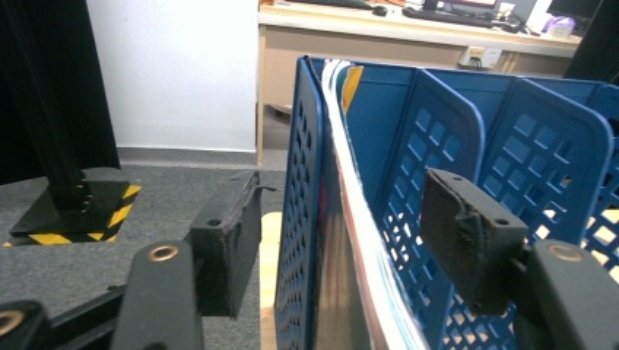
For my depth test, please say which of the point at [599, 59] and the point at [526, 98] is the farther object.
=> The point at [599, 59]
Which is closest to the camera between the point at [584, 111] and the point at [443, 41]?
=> The point at [584, 111]
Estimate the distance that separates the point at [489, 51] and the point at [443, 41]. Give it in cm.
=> 24.3 cm
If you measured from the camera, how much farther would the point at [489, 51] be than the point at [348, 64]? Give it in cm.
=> 125.0 cm
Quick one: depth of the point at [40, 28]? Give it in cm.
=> 97.2 cm
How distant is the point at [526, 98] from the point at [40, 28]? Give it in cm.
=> 130.2 cm
